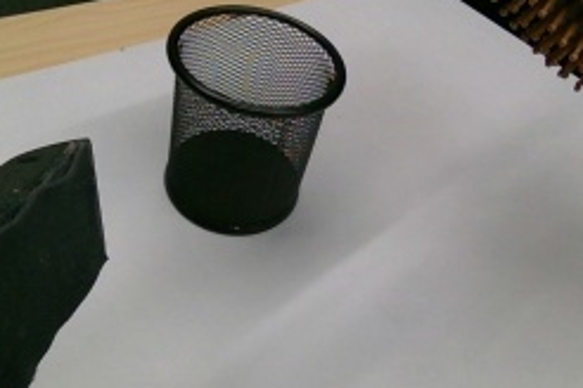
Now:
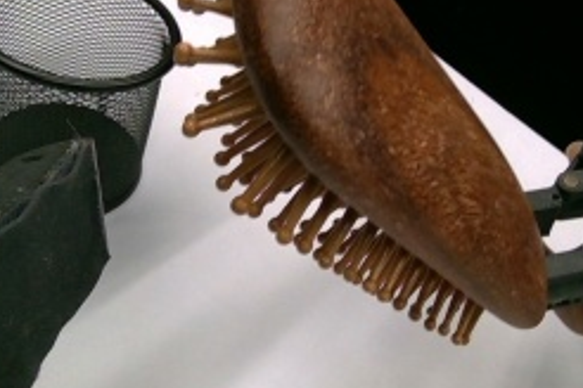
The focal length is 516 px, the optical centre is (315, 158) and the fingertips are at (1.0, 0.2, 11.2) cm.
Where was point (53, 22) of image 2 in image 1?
[237, 57]
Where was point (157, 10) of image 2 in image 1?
[320, 43]
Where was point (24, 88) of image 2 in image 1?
[211, 115]
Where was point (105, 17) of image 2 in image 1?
[276, 51]
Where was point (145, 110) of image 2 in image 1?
[308, 137]
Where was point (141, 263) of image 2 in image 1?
[299, 276]
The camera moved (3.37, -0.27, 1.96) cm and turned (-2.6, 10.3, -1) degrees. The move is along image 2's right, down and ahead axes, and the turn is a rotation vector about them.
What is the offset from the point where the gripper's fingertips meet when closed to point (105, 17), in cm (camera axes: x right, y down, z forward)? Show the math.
Same point in image 1: (276, 51)
Lens distortion: small
Corrected for the turn = (276, 51) rotated by (2.6, -10.3, 1) degrees = (182, 21)
Disparity in x = 182 − 105 = 77 px
Pixels from centre = 182 − 315 = -133 px
Depth = (focal length × move right − pixels from centre × move ahead) ÷ disparity = (516 × 3.37 − (-133) × 1.96) ÷ 77 = (1738.92 − (-260.68)) ÷ 77 = 1999.6 ÷ 77 = 26.0 cm
Right of the camera = (x − centre x) × depth ÷ focal length = (105 − 315) × 26.0 ÷ 516 = -10.6 cm
Down from the camera = (y − centre y) × depth ÷ focal length = (17 − 158) × 26.0 ÷ 516 = -7.1 cm
From the fingertips = (right, down, depth) − fingertips = (-10.6, -7.1, 26.0) − (1.0, 0.2, 11.2) = (-11.6, -7.3, 14.8) cm
If I closed now, would that point be between the fingertips? no
